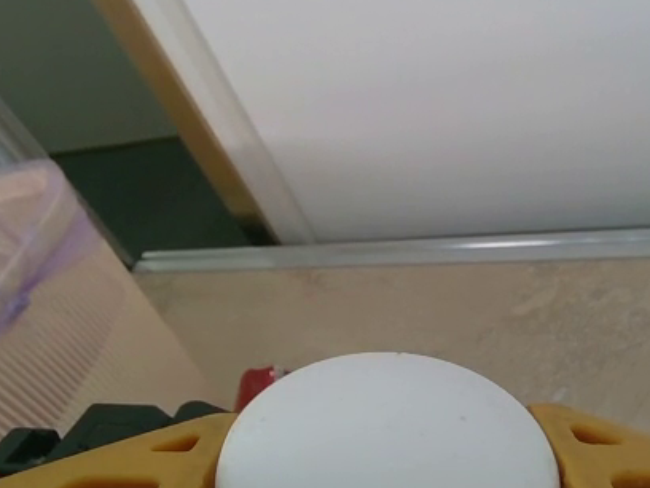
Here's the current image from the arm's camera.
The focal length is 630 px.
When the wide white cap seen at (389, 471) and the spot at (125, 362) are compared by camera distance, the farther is the spot at (125, 362).
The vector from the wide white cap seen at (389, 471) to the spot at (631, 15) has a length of 22.3 inches.
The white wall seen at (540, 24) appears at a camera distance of 22.0 inches.
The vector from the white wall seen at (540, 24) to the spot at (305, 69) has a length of 10.3 inches.
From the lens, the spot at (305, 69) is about 27.5 inches away.
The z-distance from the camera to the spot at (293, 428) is 3.1 inches.
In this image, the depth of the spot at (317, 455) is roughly 2.9 inches.
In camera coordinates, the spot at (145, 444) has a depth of 3.2 inches.
